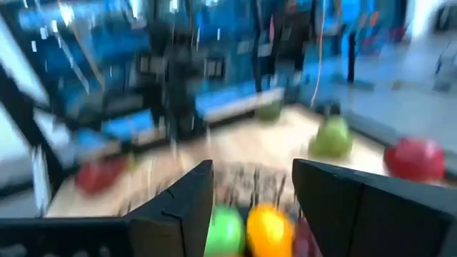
The arm's lateral step to align the jaws with the red apple at 415,157 is 272 mm to the right.
Along the gripper's pointing direction, the red apple at 415,157 lies ahead of the fingertips by 221 mm.
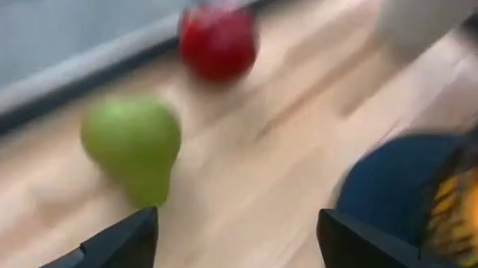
The arm's lateral step to align the jaws with the apple at 218,45 is 8 mm to the left.
Along the gripper's pointing direction, the apple at 218,45 lies ahead of the fingertips by 237 mm.
